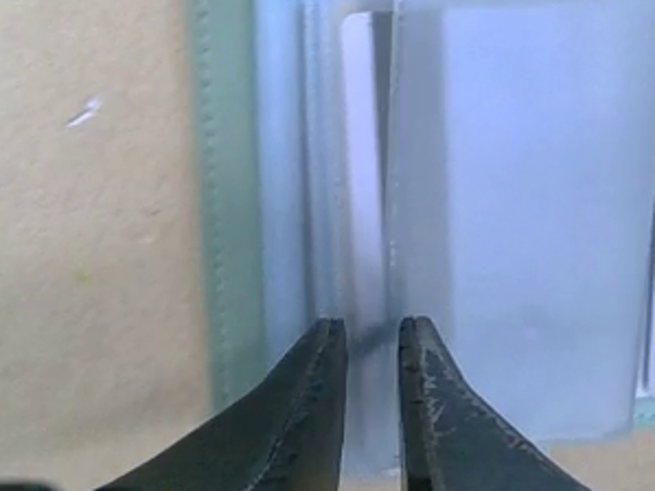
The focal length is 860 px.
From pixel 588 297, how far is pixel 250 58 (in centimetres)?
8.2

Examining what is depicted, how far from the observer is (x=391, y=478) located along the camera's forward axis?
18.2 centimetres

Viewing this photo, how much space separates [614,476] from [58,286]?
12.8cm

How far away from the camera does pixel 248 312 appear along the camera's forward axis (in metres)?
0.168

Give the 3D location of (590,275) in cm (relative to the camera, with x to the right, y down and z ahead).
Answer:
(5.4, 0.6, 17.0)

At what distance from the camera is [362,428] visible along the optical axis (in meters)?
0.175

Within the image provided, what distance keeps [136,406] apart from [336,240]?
50mm

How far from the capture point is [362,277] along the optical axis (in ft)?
0.547

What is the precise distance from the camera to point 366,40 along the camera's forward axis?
15.5 centimetres

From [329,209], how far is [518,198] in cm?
3.7

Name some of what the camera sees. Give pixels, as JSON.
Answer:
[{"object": "clear sleeves", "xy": [529, 211]}]

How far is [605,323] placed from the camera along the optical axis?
6.80 inches

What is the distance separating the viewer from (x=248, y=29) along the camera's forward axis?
0.153m

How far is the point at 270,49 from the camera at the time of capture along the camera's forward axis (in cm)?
15.4

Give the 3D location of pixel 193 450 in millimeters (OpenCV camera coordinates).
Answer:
(-13, 21, 90)
